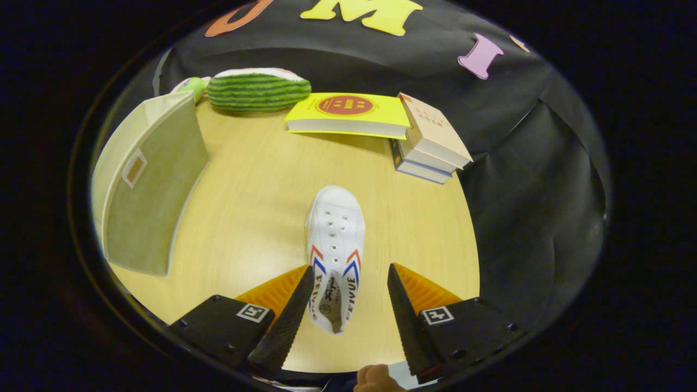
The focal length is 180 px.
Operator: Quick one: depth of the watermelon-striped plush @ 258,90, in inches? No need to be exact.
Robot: Approx. 11 in
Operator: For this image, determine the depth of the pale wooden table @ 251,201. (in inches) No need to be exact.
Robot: Approx. 10 in
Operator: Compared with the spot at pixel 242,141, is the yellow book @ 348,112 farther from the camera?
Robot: Yes
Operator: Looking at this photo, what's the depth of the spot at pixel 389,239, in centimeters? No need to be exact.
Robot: Approx. 31 cm
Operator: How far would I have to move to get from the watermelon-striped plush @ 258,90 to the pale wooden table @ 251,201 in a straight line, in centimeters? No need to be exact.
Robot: Approx. 29 cm
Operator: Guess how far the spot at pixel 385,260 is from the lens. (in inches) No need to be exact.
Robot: Approx. 11 in
